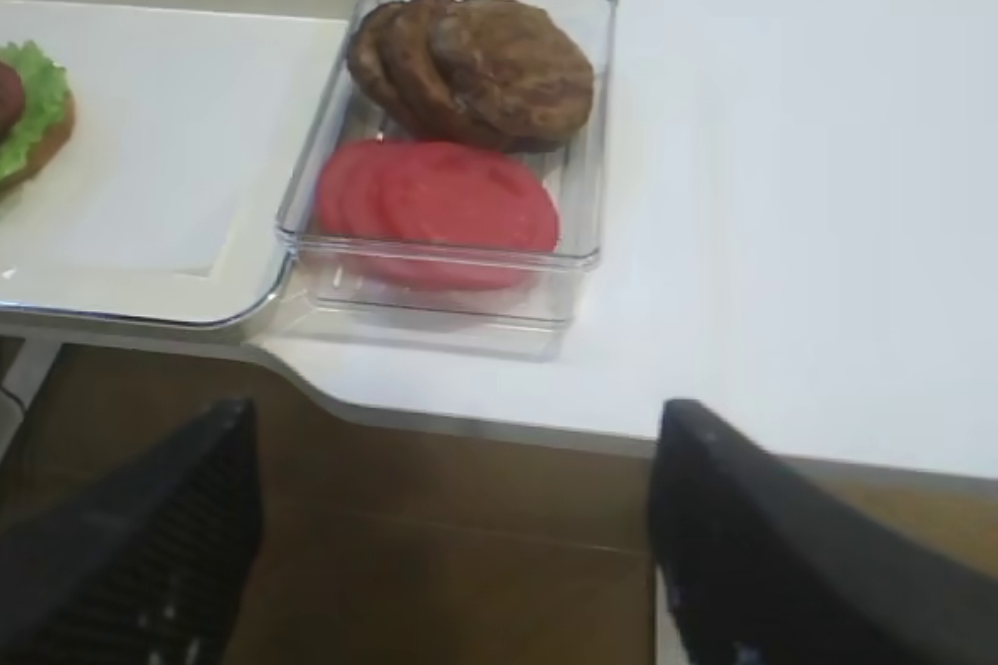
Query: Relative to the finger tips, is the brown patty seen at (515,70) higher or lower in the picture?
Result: Higher
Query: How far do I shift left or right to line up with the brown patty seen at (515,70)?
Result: 3 cm to the right
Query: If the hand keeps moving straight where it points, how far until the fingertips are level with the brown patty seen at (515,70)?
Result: About 30 cm
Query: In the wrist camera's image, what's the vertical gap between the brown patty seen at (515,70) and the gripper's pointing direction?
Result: 2 cm up
